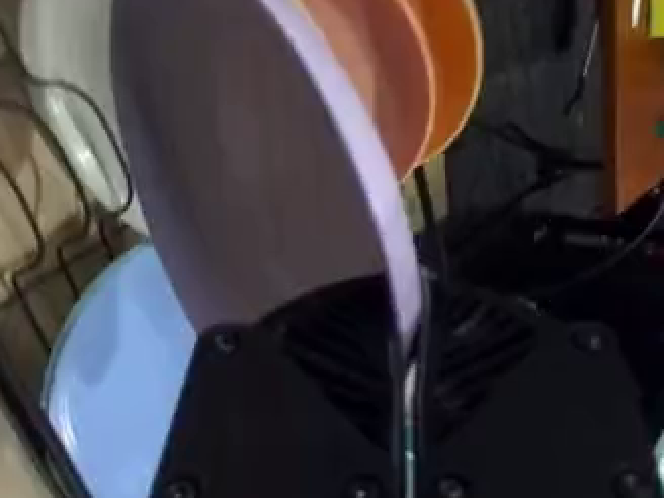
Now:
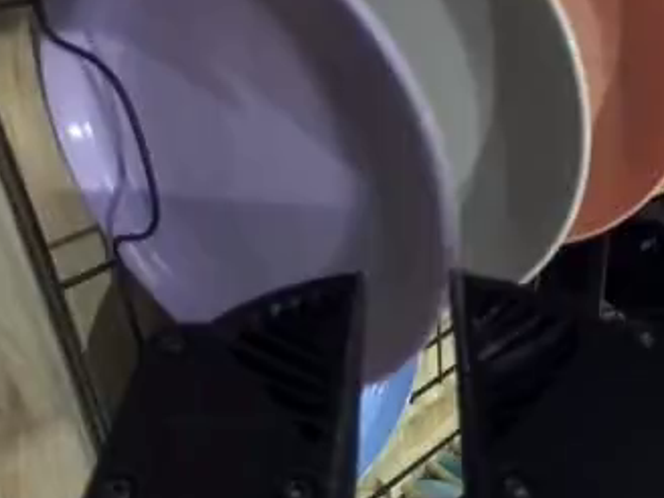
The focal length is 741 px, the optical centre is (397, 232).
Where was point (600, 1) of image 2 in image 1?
[349, 9]
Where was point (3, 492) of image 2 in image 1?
out of view
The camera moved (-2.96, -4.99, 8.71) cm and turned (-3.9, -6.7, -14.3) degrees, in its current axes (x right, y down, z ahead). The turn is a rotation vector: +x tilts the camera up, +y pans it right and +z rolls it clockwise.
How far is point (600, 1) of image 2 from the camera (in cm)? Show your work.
Match in image 1: (349, 9)
Lens distortion: small
Corrected for the turn = (349, 9) rotated by (3.9, 6.7, 14.3) degrees = (499, -42)
Shift in x = 499 - 600 = -101 px
Pixels from centre = 499 - 397 = 102 px
Depth = (focal length · move right - pixels from centre · move ahead) / shift = (741 · (-2.96) - 102 · 8.71) / (-101) = (-2193.36 - 888.42) / (-101) = -3081.78 / (-101) = 30.5 cm
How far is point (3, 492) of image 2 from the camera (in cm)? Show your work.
Match in image 1: out of view, so can't triangulate
Estimated depth ≈ 33.2 cm
